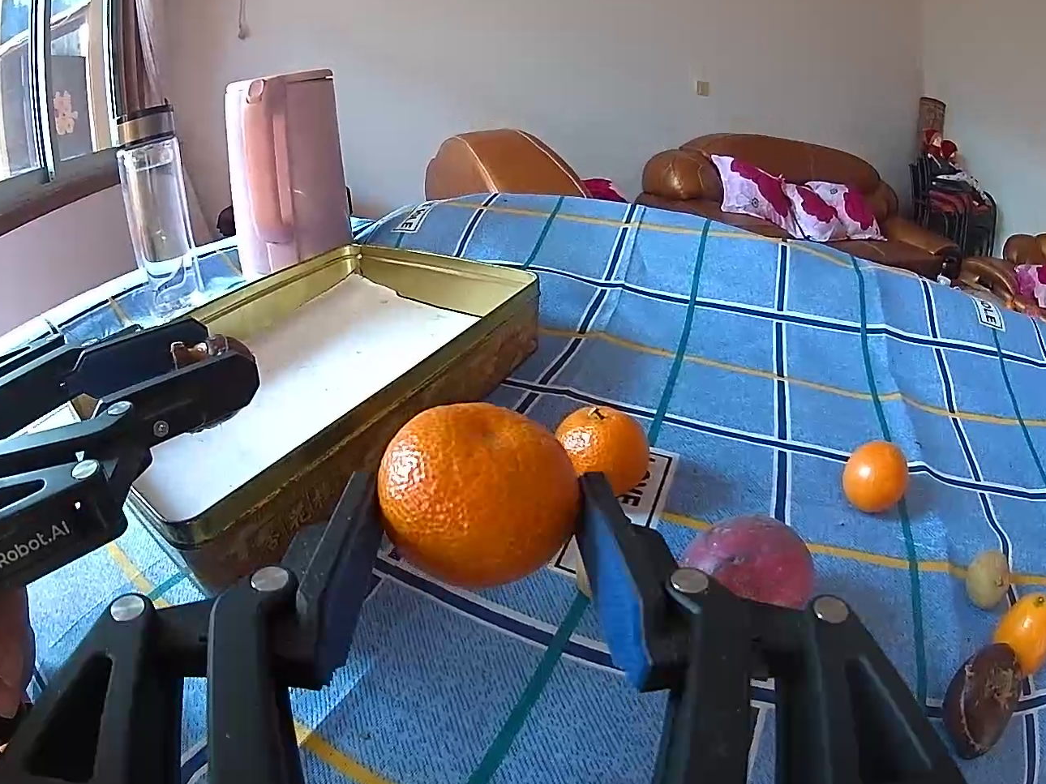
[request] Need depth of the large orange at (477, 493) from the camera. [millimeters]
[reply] Somewhere near 98 mm.
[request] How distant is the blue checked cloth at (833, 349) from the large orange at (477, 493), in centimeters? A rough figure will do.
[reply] approx 36 cm
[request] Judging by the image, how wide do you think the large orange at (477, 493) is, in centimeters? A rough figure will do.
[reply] I'd say 4 cm.
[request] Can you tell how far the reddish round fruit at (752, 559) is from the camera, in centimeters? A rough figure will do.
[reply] I'd say 13 cm.
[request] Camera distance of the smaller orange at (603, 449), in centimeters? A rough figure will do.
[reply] 21 cm.
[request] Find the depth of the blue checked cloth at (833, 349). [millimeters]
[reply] Roughly 318 mm from the viewpoint.
